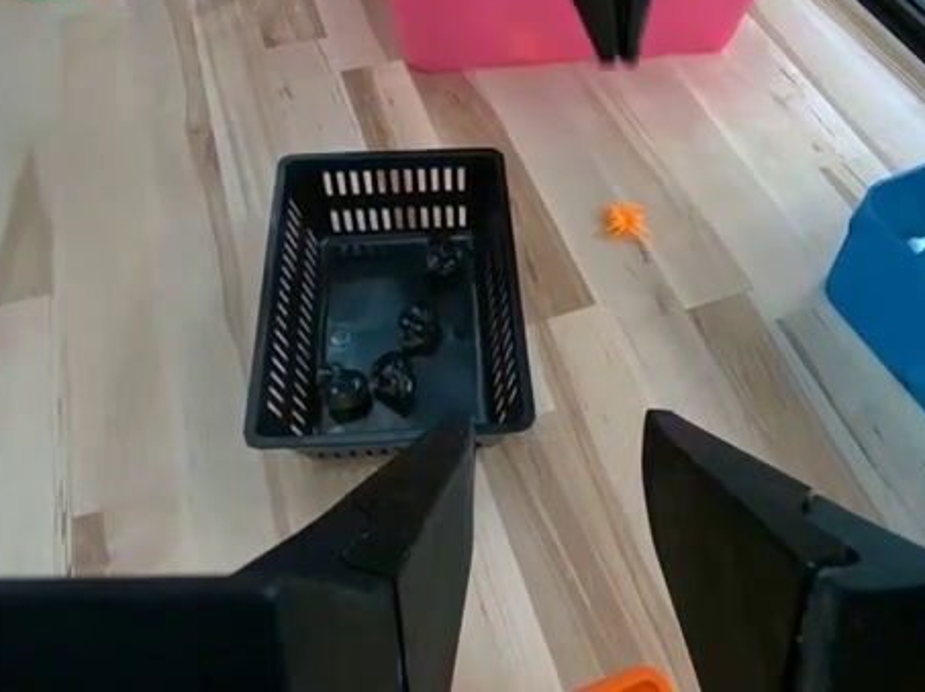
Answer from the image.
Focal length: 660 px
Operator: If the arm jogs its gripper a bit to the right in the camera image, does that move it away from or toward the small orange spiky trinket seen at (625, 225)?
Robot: toward
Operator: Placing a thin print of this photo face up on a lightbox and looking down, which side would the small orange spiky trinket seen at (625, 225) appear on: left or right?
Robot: right
